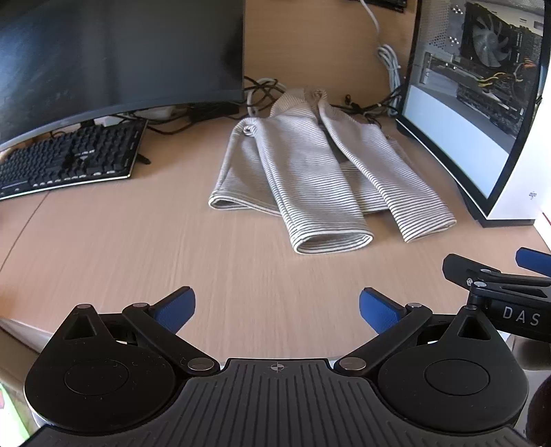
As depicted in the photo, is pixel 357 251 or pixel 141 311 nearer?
pixel 141 311

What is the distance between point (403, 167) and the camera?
35.4 cm

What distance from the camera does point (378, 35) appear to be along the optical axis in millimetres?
452

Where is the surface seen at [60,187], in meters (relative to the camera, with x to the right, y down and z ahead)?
(-0.391, -0.068, 0.334)

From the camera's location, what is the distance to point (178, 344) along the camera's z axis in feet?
0.229

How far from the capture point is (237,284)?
234 mm

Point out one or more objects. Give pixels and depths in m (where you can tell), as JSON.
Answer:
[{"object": "grey-and-white striped long-sleeved garment", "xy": [310, 172], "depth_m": 0.332}, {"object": "black curved monitor", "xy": [114, 58], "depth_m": 0.284}, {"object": "black keyboard", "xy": [69, 155], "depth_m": 0.340}, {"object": "glass side panel", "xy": [482, 103]}, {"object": "pale wood-grain desk", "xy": [138, 248], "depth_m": 0.258}]

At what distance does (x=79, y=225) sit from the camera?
0.909 feet

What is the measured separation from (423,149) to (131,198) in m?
0.566

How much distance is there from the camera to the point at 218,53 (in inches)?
12.18

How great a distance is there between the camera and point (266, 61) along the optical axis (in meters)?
0.499

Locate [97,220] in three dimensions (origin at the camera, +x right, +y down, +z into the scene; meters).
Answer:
(-0.243, -0.007, 0.285)

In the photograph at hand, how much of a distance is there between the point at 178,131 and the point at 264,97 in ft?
0.615

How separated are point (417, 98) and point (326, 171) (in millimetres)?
348

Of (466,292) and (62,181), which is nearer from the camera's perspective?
(466,292)

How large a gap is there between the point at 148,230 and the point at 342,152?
297mm

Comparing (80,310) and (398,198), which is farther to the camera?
(398,198)

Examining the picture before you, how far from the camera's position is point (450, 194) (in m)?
0.365
